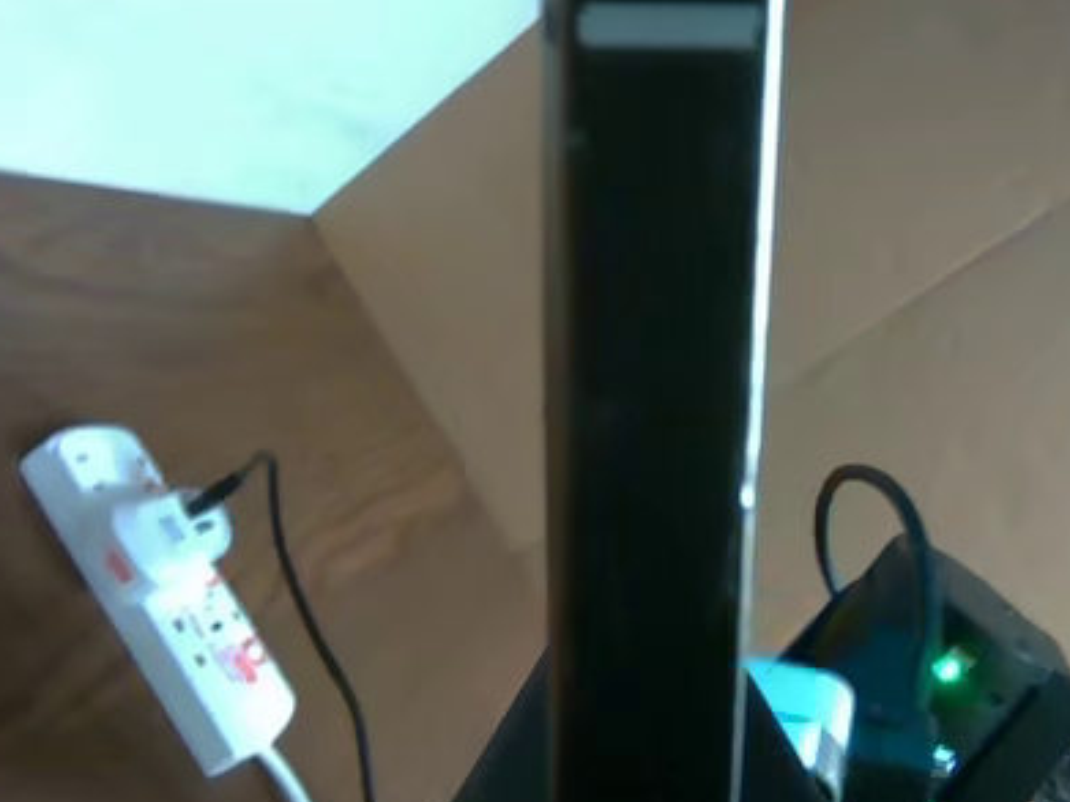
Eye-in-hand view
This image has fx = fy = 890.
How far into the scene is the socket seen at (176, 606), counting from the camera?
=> Depth: 19.0 in.
